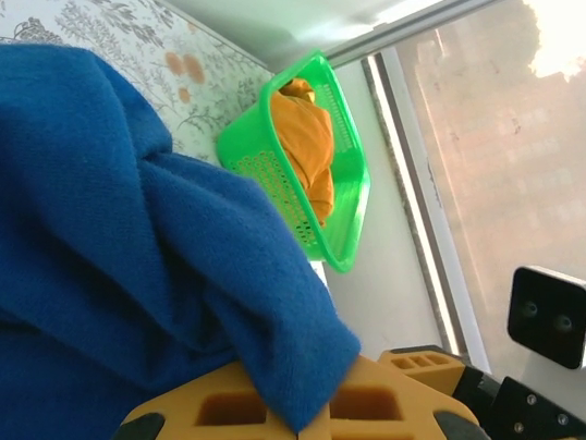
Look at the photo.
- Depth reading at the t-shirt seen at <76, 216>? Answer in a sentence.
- The distance from the camera to the t-shirt seen at <76, 216> is 7.1 cm.
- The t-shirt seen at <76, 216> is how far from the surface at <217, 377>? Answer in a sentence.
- From the surface at <217, 377> to the t-shirt seen at <76, 216> it is 3.7 cm.
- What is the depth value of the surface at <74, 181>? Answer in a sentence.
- From the viewpoint of this photo, the surface at <74, 181> is 7.0 cm away.
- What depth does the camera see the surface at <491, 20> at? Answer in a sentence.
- From the lens, the surface at <491, 20> is about 72.0 cm away.
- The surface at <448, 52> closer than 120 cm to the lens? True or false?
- true
